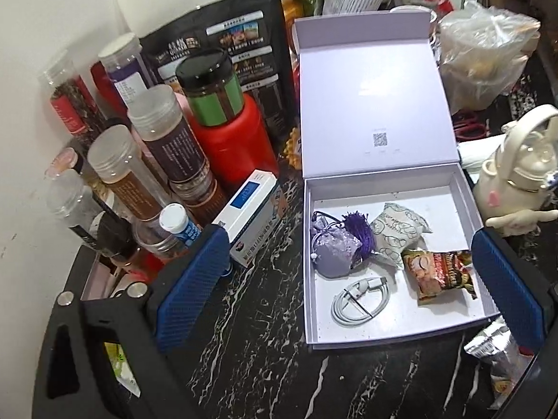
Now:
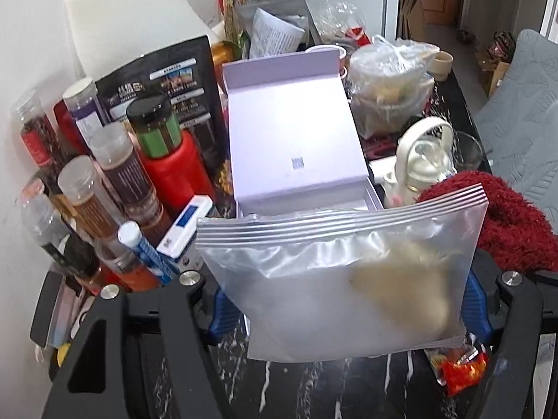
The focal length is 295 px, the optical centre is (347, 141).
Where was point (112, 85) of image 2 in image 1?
[161, 41]
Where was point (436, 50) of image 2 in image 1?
[537, 24]
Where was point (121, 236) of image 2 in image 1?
[162, 220]
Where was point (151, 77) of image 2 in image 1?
[208, 31]
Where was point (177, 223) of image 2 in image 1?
[233, 202]
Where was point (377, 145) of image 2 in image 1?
[464, 124]
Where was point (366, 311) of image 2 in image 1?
moved
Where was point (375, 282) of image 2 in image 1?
moved
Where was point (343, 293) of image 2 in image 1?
moved
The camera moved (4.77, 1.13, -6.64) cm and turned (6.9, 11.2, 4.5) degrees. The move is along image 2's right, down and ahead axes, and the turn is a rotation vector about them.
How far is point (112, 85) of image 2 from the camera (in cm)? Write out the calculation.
In image 1: (161, 41)
Lens distortion: too large to triangulate
Depth: about 37.3 cm
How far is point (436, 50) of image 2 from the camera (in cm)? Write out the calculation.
In image 1: (537, 24)
Lens distortion: too large to triangulate
Depth: about 53.9 cm
